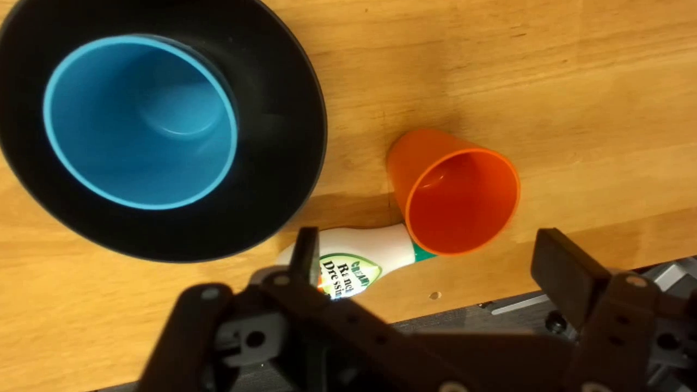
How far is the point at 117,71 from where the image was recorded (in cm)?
21.0

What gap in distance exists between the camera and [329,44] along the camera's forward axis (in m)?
0.276

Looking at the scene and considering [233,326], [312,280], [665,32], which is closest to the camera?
[233,326]

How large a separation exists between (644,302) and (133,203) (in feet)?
0.650

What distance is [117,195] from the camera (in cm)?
18.7

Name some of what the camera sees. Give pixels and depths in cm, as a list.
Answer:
- light blue cup (142, 124): 24.7 cm

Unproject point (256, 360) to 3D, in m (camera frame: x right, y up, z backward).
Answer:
(-0.027, -0.047, -0.116)

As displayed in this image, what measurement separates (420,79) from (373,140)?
0.189ft

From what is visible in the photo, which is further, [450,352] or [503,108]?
[503,108]

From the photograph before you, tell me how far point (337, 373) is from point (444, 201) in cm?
23.4

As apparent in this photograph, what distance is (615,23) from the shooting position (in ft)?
1.011

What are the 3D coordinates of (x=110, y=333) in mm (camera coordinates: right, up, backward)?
(-208, -117, -346)

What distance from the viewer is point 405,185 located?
0.256m

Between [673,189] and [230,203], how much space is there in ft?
1.369

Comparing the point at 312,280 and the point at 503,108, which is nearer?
the point at 312,280

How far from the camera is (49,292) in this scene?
1.046ft

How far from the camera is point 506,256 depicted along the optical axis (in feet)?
1.281

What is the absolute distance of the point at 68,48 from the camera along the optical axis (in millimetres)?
218
